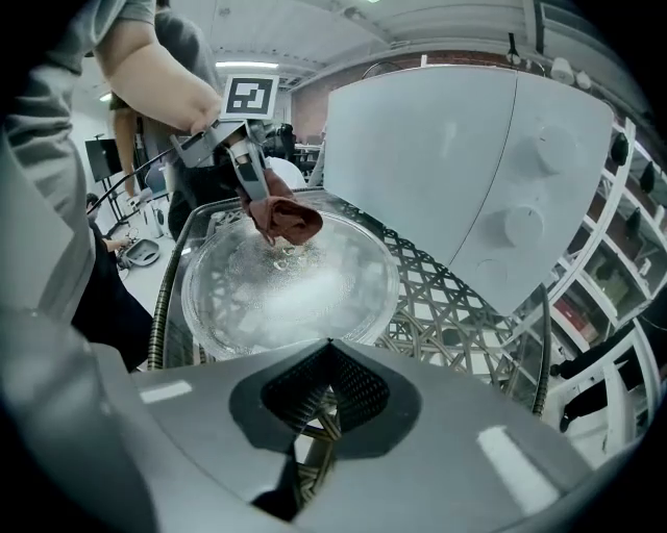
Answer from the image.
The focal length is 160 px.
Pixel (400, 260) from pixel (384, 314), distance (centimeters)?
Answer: 12.3 cm
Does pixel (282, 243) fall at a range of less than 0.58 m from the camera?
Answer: Yes
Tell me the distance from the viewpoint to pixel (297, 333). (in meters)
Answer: 0.139 m
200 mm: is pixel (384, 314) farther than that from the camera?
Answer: No
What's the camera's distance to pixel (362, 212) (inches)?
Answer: 14.0 in
